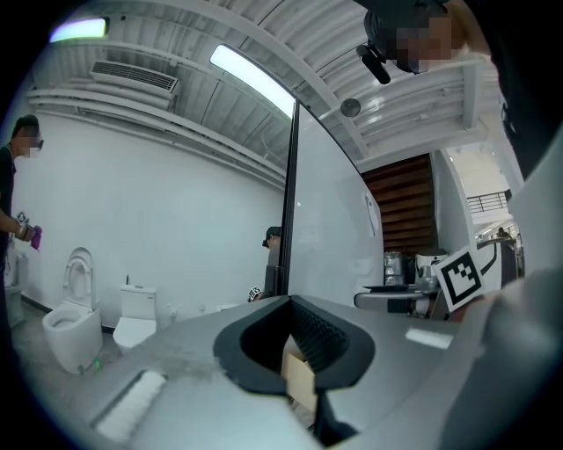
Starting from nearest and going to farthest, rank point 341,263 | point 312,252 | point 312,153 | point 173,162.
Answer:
point 312,252 < point 312,153 < point 341,263 < point 173,162

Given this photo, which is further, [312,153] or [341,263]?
[341,263]

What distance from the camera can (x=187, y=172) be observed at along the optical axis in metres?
1.509

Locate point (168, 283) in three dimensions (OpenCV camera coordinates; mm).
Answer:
(-1395, 678, 1217)

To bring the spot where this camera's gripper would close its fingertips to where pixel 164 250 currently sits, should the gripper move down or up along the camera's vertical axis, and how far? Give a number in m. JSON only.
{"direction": "down", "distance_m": 0.232}

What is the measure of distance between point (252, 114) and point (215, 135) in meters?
0.545

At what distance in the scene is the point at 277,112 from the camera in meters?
1.164

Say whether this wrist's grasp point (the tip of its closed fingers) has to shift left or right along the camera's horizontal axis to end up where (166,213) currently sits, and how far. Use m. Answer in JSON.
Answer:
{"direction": "left", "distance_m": 1.459}

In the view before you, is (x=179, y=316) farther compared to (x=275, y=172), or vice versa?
(x=275, y=172)

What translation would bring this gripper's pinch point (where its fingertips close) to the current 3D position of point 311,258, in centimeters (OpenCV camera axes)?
(5.3, 1.8, 17.9)

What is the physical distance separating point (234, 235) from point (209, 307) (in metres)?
1.080

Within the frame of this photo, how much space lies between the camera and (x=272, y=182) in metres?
2.288

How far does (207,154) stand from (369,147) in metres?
2.383

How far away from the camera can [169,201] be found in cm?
134.1

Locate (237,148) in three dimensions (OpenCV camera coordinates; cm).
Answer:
(-61.0, -103.3, 152.6)

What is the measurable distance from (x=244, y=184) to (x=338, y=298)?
2135mm

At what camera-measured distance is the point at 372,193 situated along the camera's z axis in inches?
86.64

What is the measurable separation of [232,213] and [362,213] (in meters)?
1.752

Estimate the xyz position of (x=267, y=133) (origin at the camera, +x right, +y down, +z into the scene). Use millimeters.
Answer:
(-242, -1346, 1655)

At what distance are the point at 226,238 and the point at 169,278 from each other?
912 mm

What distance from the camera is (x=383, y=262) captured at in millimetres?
1006

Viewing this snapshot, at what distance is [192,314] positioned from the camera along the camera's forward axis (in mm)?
1319

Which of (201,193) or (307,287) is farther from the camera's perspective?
(201,193)

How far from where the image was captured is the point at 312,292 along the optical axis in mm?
279

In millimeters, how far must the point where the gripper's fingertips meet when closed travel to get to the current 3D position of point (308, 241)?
184

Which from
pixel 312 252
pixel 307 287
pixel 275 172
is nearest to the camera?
pixel 307 287

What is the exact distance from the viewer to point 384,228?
2.415 m
